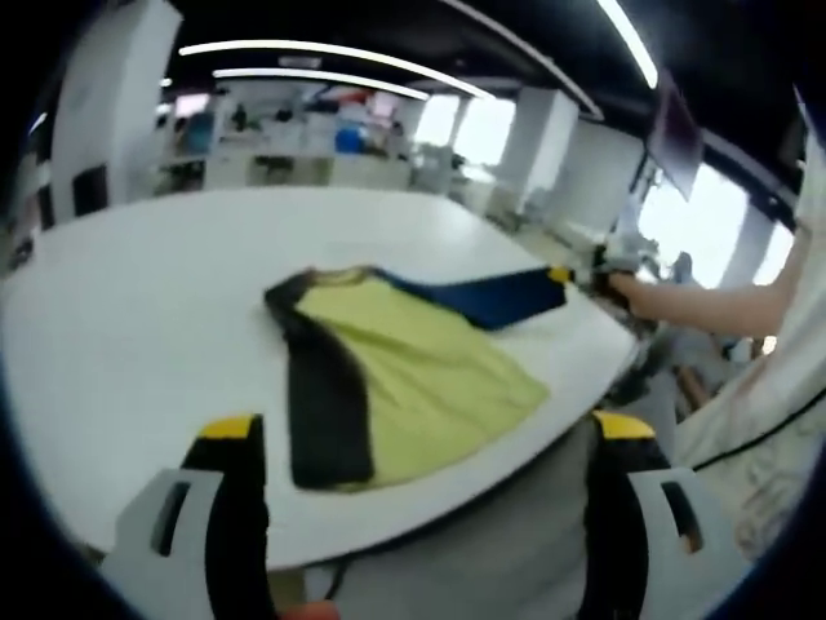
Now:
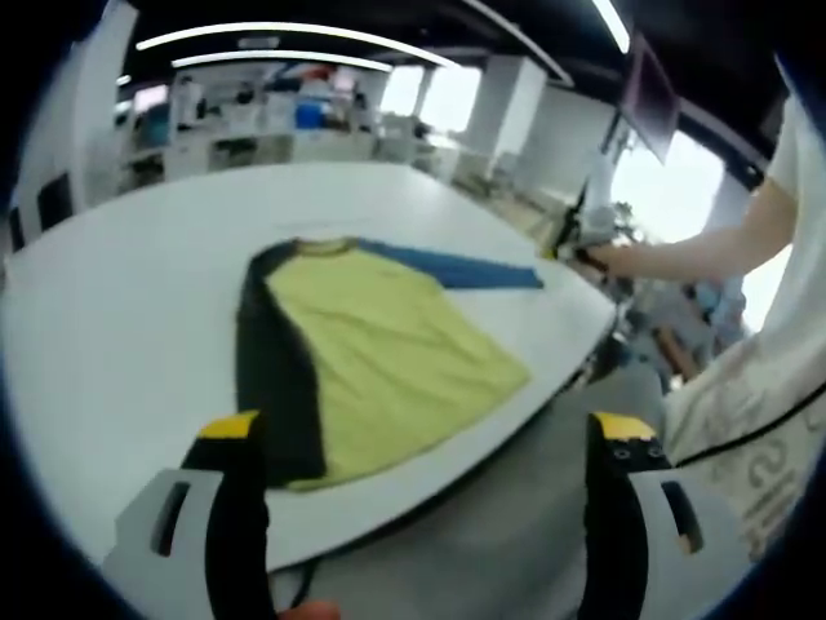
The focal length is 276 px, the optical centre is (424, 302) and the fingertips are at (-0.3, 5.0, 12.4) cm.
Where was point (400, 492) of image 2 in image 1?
[436, 497]
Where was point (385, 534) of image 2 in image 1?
[419, 535]
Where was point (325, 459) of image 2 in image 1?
[373, 464]
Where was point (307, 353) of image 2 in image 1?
[348, 367]
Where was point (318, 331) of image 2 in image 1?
[356, 348]
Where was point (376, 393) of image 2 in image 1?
[413, 407]
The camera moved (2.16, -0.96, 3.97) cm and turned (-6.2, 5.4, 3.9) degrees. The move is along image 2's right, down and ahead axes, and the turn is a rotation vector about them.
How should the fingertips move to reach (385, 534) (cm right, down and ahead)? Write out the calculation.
Same point in image 1: (419, 535)
Lens distortion: too large to triangulate
Depth ≈ 19.2 cm
Right of the camera ≈ -3.7 cm
Down from the camera ≈ 22.2 cm
Offset = (right, down, depth) - fingertips = (-3.7, 22.2, 19.2) - (-0.3, 5.0, 12.4) = (-3.4, 17.2, 6.8) cm
Is that point where the fingertips would close? no
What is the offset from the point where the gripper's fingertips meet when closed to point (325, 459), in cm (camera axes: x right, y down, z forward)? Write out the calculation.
Same point in image 1: (373, 464)
Lens distortion: too large to triangulate
Depth ≈ 22.4 cm
Right of the camera ≈ -9.6 cm
Down from the camera ≈ 15.2 cm
Offset = (right, down, depth) - fingertips = (-9.6, 15.2, 22.4) - (-0.3, 5.0, 12.4) = (-9.3, 10.2, 10.0) cm
Is that point where the fingertips would close? no
